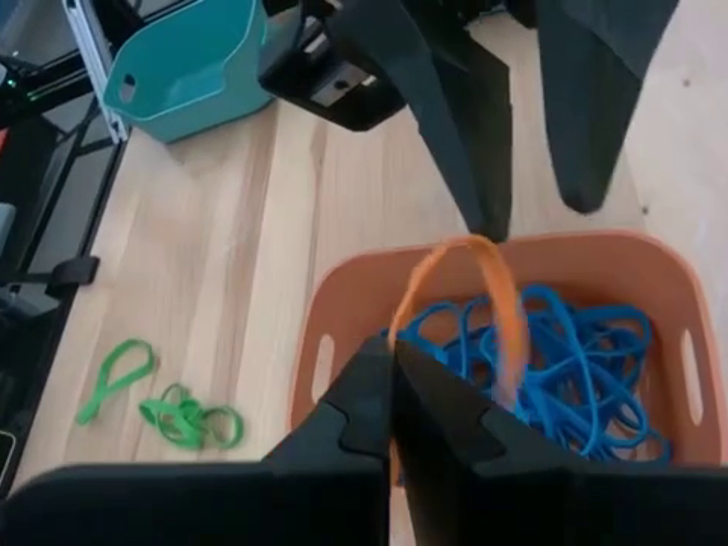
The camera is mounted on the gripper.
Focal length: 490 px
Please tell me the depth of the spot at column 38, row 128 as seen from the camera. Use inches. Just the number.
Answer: 86.9
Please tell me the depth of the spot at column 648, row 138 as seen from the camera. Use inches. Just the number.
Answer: 10.6
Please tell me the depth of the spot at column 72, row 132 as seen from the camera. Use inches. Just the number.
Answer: 91.0
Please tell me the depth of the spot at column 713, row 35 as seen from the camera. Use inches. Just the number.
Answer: 11.1
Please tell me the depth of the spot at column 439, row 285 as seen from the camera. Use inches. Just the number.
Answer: 9.5
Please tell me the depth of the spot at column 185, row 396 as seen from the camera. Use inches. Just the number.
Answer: 12.1
